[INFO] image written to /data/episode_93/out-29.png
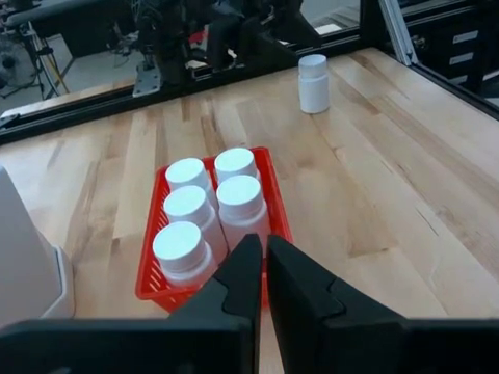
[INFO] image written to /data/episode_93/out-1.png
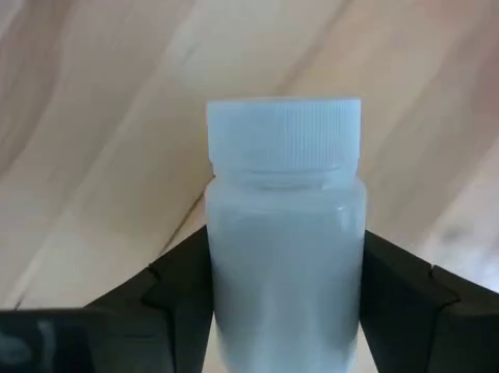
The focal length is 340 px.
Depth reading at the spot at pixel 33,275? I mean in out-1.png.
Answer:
Around 125 mm.
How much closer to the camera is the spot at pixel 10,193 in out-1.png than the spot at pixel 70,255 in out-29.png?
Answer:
226 mm.
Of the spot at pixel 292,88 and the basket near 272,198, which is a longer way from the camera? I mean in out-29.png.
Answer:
The spot at pixel 292,88.
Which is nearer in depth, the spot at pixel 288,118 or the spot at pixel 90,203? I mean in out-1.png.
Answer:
The spot at pixel 288,118.
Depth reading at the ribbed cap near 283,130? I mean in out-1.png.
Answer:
Around 70 mm.
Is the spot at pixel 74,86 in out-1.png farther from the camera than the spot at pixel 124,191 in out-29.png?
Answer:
No.
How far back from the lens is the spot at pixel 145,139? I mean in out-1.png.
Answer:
Around 122 mm.
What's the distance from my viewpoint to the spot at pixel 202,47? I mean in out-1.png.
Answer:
Around 118 mm.
